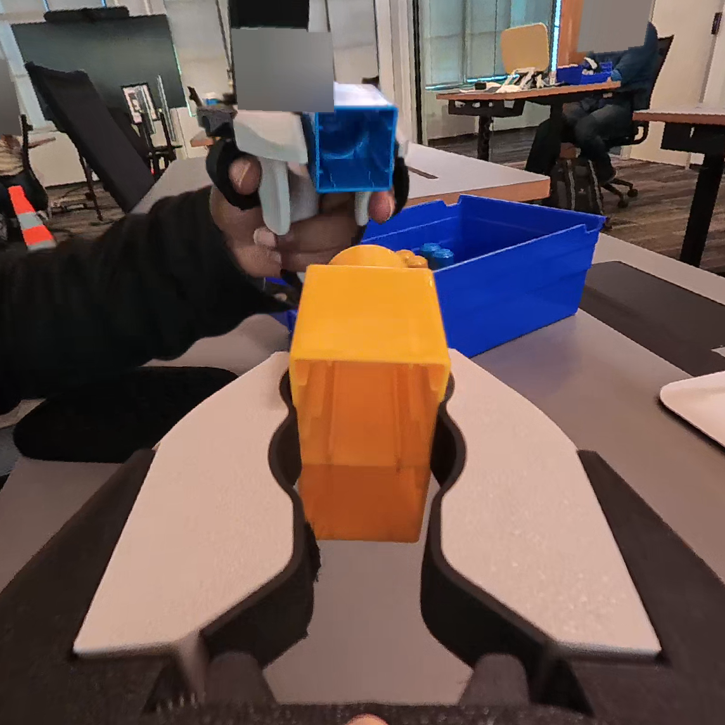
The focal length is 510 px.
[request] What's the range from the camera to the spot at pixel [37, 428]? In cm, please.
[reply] 41.6
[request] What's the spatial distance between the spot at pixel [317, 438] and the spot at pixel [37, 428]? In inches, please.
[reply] 15.8
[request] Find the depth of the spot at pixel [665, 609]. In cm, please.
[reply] 6.4
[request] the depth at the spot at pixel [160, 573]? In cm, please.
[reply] 6.9
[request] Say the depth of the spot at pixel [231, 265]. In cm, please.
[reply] 37.0
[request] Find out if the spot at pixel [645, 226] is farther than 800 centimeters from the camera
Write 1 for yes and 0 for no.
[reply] 0
